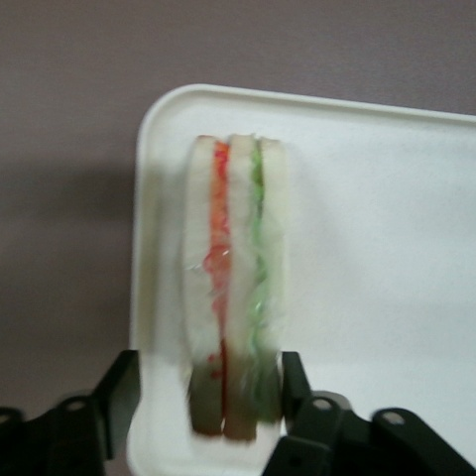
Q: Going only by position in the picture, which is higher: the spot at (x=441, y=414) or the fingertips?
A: The fingertips
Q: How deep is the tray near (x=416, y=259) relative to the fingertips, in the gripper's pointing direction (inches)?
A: 3.3in
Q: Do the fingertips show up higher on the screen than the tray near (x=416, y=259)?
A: No
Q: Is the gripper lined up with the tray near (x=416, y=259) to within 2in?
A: No
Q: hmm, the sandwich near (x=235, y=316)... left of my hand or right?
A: Right
